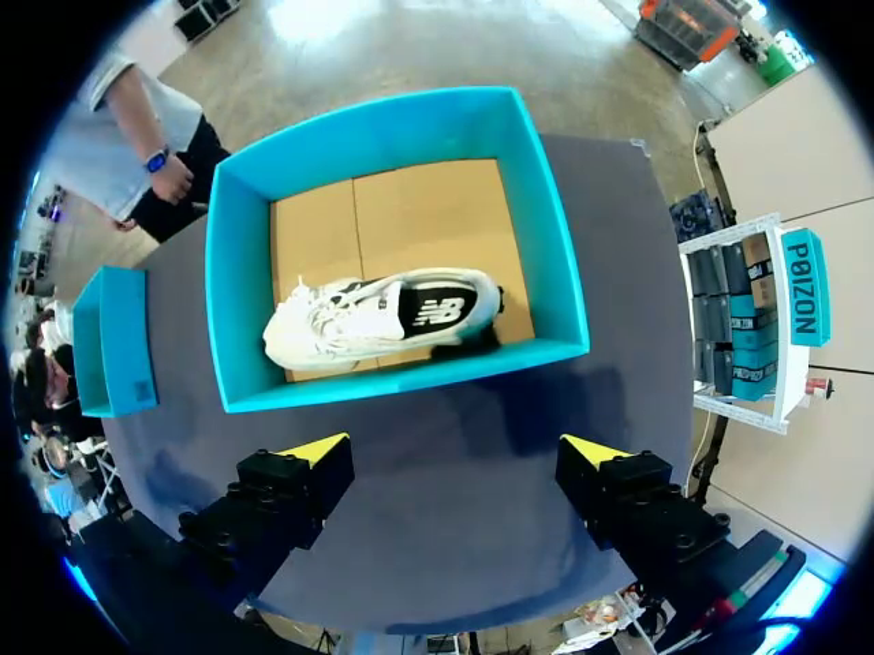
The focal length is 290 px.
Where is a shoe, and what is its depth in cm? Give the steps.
Location: (337, 324)
Edge pixels: (379, 280), (386, 354)
Size in pixels = sqrt((386 - 379)^2 + (354 - 280)^2) = 74 px
Physical size ≈ 7.2 cm
Distance = focal length * physical size / size in pixels = 290 * 7.2 / 74 = 28.2 cm
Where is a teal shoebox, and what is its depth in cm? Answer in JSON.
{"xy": [447, 123], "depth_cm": 27.6}
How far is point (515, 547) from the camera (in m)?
0.384
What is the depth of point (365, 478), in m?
0.371
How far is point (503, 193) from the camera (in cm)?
36.6
